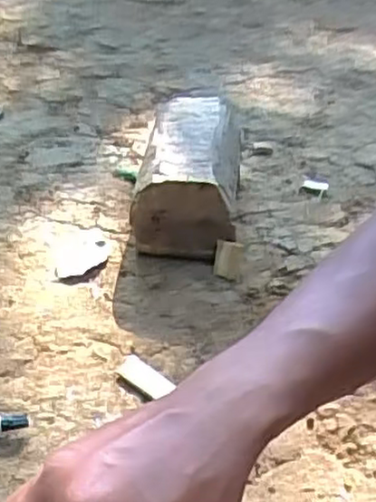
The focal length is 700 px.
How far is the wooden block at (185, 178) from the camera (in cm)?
97.6
